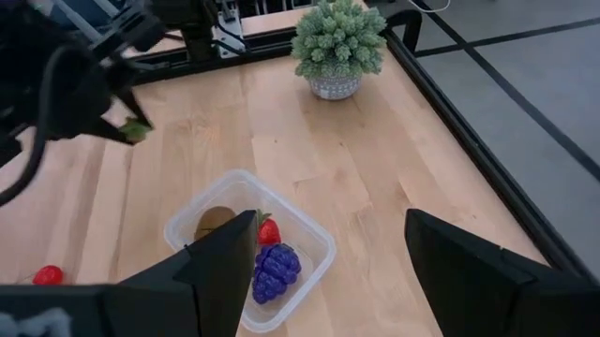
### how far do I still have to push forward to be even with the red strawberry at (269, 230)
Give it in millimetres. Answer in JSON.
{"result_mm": 211}

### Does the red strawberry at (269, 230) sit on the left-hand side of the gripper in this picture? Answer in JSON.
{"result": true}

